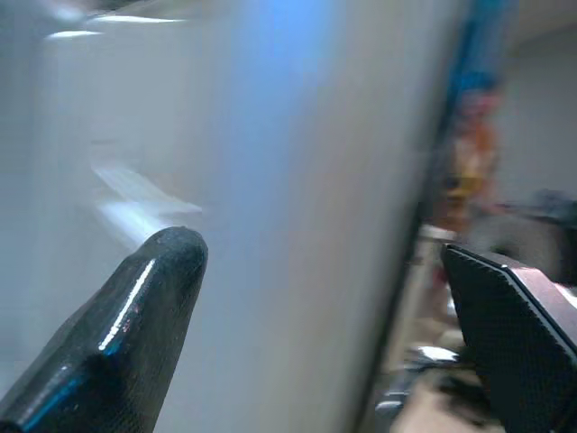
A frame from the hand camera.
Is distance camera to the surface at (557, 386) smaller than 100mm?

Yep

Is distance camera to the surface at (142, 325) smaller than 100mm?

Yep

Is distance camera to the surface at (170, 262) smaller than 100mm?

Yep

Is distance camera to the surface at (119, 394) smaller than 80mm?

Yep

